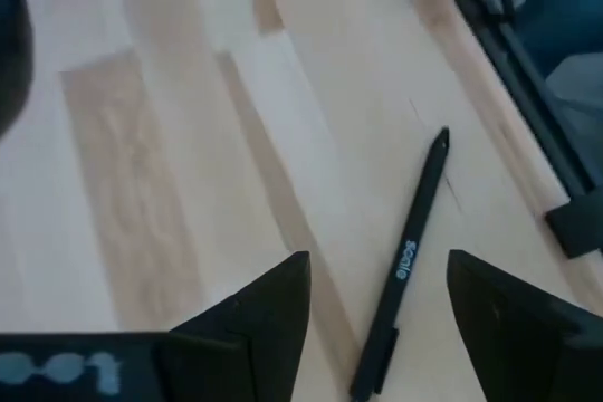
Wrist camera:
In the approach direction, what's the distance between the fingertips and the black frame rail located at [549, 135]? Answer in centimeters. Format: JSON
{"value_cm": 9.8}
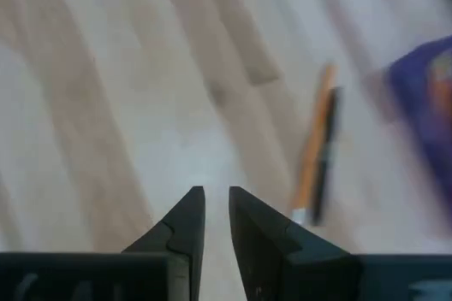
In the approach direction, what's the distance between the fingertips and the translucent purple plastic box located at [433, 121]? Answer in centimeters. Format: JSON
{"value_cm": 17.7}
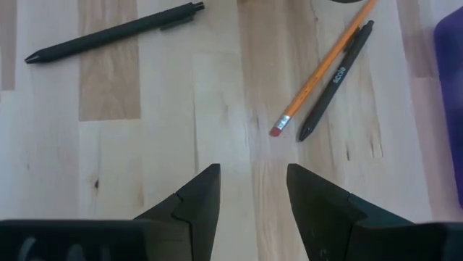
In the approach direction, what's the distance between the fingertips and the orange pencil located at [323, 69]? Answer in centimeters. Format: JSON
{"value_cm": 13.0}
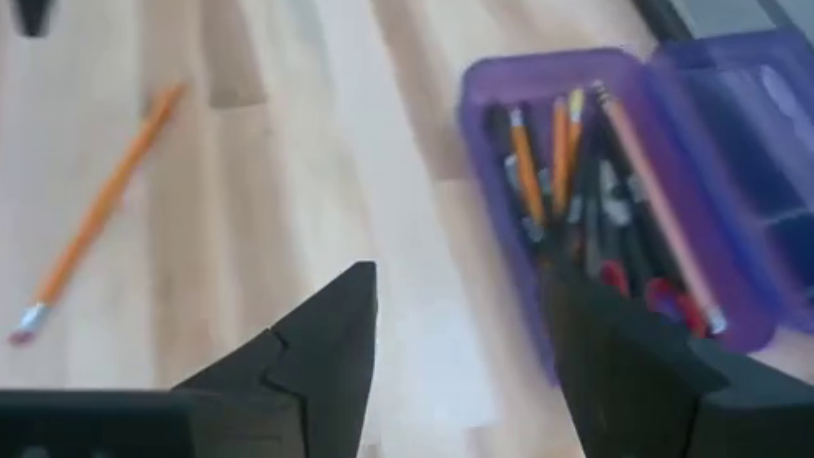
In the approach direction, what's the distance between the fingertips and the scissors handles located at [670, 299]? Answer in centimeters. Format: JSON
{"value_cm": 18.9}
